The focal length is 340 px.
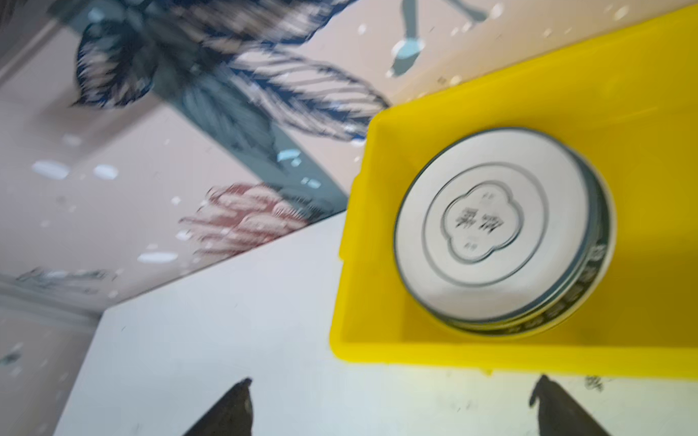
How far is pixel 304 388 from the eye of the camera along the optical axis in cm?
39.6

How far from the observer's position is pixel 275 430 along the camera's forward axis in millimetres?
394

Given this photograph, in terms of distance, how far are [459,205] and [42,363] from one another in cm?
82.2

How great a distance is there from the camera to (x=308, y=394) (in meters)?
0.39

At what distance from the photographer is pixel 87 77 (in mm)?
375

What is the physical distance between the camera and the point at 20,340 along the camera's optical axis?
71.5cm

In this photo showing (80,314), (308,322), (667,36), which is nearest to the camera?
(667,36)

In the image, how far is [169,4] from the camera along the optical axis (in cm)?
31.2

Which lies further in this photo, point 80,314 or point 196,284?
point 80,314

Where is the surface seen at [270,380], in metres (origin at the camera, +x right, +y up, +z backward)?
(-0.088, -0.179, -0.430)

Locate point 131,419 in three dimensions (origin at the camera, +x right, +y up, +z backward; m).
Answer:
(-0.305, -0.270, -0.553)

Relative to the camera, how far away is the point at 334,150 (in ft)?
1.42

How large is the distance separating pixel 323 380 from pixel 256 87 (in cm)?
30.2

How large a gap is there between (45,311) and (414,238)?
77.0cm

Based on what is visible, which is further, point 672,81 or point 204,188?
point 204,188

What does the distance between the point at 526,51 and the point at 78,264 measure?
2.488 ft

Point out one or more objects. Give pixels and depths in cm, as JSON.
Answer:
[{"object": "bin", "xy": [491, 354], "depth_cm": 20.4}]

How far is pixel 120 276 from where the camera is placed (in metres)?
0.70
